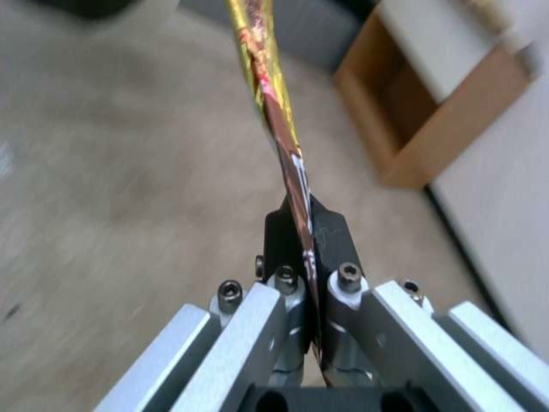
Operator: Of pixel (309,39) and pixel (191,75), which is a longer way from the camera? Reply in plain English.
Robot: Pixel (309,39) lies farther out.
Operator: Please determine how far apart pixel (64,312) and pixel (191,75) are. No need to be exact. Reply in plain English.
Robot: Roughly 48 cm.
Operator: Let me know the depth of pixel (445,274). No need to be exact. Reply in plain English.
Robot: Roughly 89 cm from the viewpoint.
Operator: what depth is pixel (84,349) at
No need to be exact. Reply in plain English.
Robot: It's roughly 33 cm from the lens.
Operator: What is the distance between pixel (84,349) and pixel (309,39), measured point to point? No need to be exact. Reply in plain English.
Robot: They're about 100 cm apart.
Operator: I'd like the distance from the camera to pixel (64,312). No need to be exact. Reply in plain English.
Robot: Approximately 33 cm.
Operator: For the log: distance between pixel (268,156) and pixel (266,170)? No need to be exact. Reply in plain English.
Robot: My estimate is 4 cm.
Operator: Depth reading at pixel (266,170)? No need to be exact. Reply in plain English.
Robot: 66 cm from the camera.
